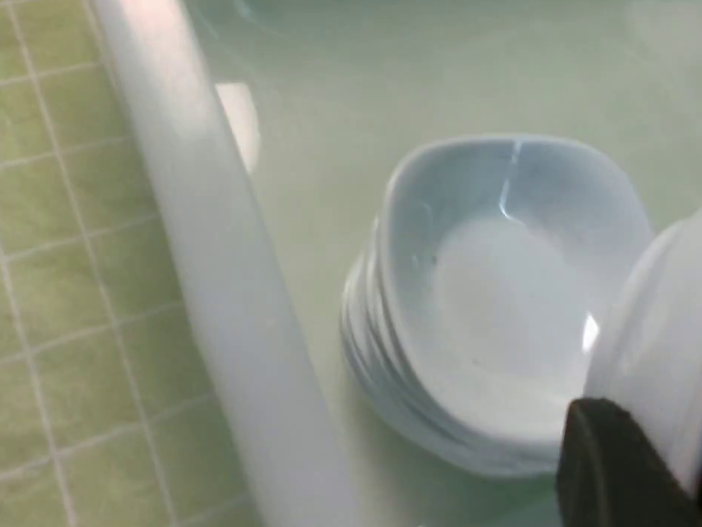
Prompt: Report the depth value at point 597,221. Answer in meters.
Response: Somewhere near 0.285 m.

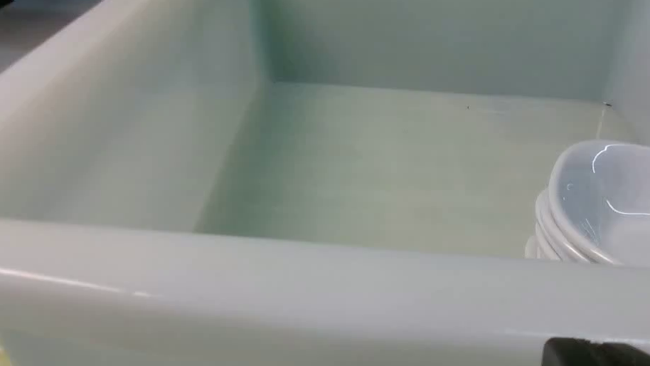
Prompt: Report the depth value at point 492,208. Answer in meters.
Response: Somewhere near 0.441 m.

